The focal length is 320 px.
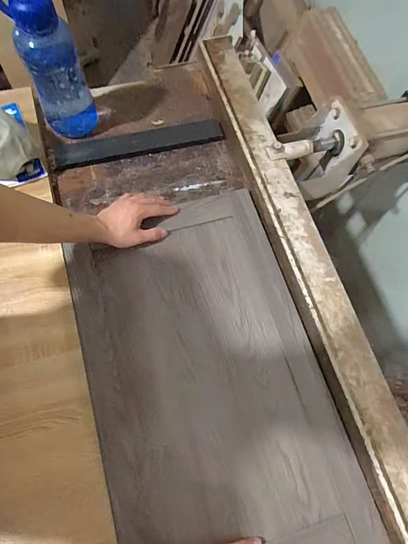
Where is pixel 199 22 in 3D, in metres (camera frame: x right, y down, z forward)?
(-0.024, -1.132, 1.583)

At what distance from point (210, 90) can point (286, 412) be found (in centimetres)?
74.2

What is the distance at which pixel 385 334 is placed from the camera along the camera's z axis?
106.5cm

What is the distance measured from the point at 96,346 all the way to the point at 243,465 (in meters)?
0.311

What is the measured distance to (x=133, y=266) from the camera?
59.8 cm

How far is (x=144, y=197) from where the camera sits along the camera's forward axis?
63.1 cm

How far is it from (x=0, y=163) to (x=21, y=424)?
1.500ft

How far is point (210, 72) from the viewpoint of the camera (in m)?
0.794

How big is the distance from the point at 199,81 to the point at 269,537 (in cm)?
94.0

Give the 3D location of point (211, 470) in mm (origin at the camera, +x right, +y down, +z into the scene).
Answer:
(12, 315, 482)

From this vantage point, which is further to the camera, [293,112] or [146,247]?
[293,112]

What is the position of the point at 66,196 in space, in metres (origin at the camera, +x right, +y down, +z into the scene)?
(-0.280, -0.151, 0.662)

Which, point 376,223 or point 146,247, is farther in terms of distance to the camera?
point 376,223

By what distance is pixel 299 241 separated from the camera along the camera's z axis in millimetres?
643

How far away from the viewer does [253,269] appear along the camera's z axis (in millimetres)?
624

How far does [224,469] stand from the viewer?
1.589 feet

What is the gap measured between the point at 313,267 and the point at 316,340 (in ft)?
0.461

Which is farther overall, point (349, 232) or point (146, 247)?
point (349, 232)

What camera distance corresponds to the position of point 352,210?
1.155 metres

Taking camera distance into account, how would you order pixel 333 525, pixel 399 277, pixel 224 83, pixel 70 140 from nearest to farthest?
pixel 333 525, pixel 70 140, pixel 224 83, pixel 399 277

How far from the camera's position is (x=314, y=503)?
1.558 feet

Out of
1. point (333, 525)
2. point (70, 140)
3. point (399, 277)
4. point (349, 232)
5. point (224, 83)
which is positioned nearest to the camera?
point (333, 525)

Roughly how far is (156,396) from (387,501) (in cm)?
38.2
